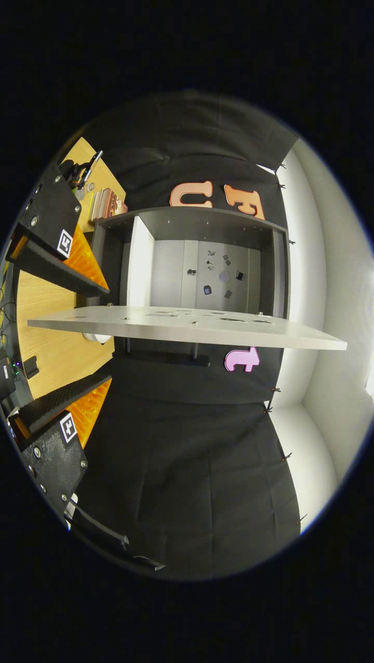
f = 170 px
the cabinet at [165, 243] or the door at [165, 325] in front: door
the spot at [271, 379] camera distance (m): 1.09
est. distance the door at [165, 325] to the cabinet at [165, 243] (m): 0.74
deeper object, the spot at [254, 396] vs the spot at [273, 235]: spot at [254, 396]
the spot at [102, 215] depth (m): 0.56
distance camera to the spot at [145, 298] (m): 0.74
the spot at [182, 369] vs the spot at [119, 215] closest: spot at [119, 215]
